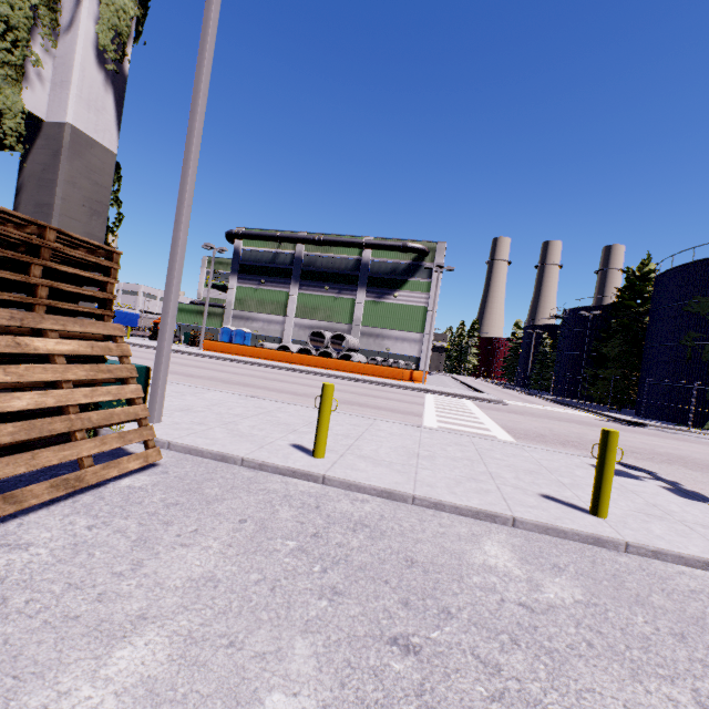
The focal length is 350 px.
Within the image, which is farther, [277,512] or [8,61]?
[8,61]

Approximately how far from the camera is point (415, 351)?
127 ft

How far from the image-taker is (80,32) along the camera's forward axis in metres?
6.04

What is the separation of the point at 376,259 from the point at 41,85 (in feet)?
115

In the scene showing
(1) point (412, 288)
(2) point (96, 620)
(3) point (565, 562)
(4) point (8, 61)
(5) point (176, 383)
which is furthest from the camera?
(1) point (412, 288)

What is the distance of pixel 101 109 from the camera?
653 centimetres

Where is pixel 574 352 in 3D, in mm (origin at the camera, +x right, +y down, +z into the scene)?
(28941, -219, 46656)

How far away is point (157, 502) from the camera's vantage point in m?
3.79

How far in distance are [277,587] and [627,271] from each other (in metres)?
47.8

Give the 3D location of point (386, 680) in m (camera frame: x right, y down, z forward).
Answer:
(0.19, 1.91, 2.08)

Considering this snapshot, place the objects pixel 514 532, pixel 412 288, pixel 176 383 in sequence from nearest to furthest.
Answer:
pixel 514 532 → pixel 176 383 → pixel 412 288

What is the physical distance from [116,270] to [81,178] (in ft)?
9.46

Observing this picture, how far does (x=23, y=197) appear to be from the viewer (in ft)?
20.2

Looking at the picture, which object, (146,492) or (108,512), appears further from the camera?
(146,492)

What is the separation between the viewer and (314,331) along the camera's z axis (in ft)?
113

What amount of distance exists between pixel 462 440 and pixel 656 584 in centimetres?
513

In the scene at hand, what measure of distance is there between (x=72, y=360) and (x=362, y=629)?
454 centimetres

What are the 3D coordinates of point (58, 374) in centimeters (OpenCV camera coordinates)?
(-322, 22, 385)

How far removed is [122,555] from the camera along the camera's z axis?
285cm

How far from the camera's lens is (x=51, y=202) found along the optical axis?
6.05 metres

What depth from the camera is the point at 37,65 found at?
231 inches

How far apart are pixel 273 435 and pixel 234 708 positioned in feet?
16.0

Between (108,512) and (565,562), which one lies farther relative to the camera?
(565,562)
